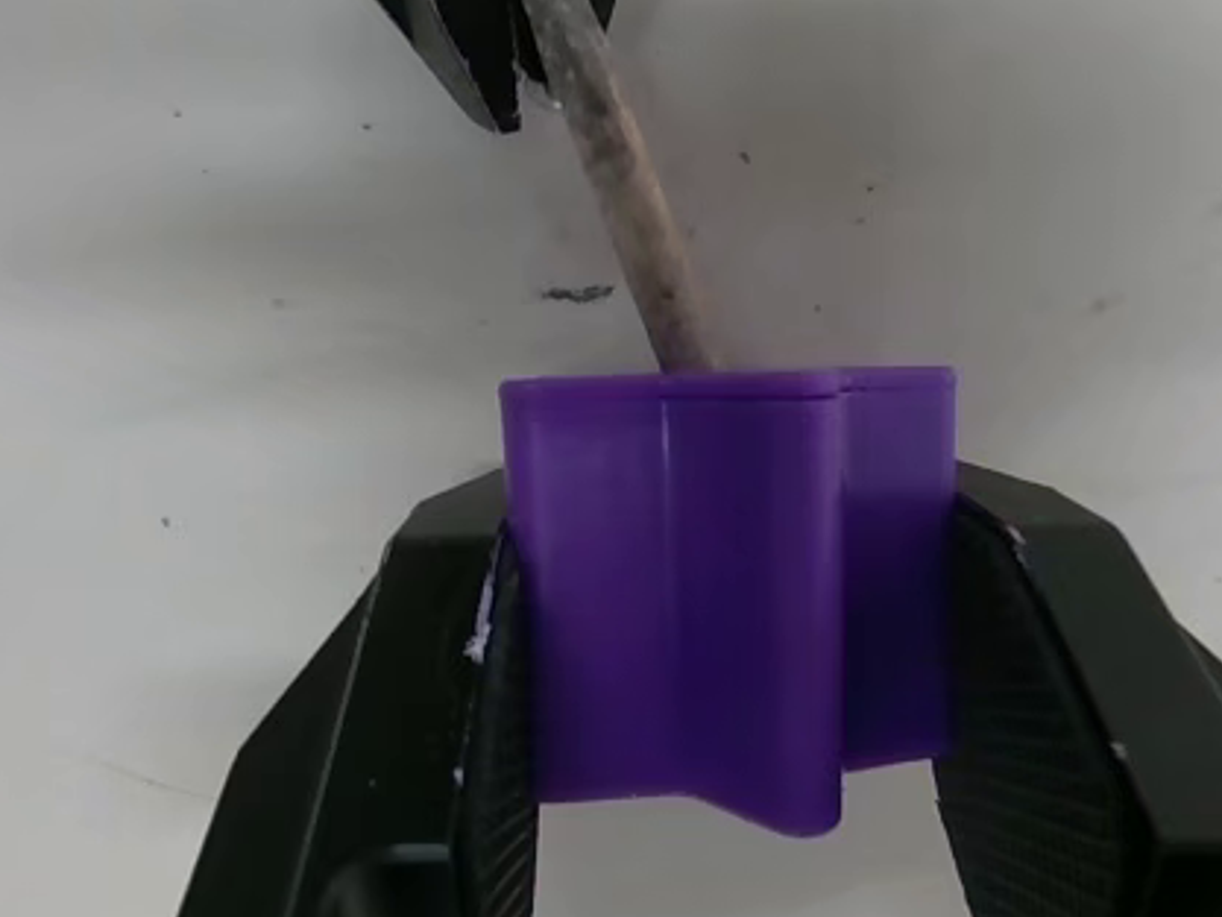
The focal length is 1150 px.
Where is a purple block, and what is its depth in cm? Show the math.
Location: (701, 602)
Edge pixels: (529, 613), (948, 598)
Size in pixels = √((948 − 529)² + (613 − 598)²) = 419 px
Actual size ≈ 2.9 cm
Depth = focal length × actual size / size in pixels = 1150 × 2.9 / 419 = 8.0 cm
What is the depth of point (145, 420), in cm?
10.0
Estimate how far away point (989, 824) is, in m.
0.078
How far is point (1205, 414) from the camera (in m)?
0.101
